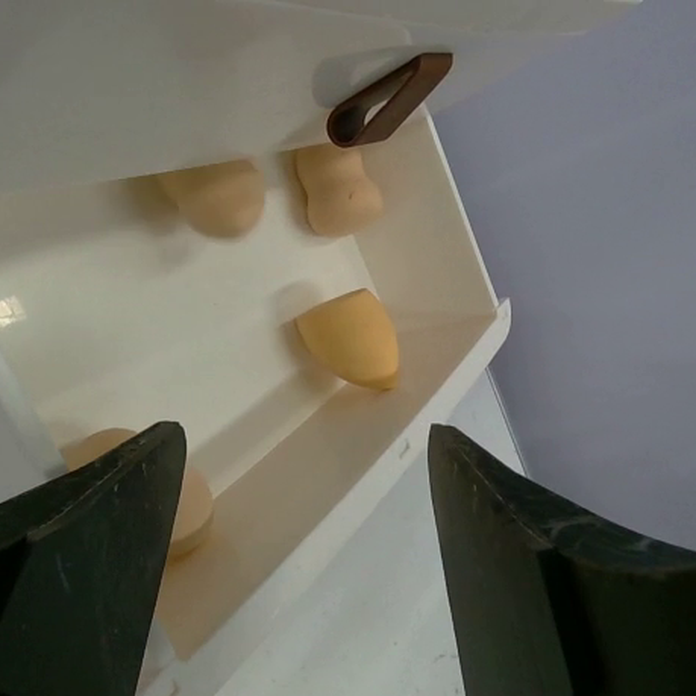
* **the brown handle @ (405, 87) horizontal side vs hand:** Right.
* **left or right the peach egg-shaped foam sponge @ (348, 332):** Right.
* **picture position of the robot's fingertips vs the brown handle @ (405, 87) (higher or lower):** Lower.
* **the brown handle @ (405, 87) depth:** 15.9 centimetres.
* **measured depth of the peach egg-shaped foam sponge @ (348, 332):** 27.0 centimetres.
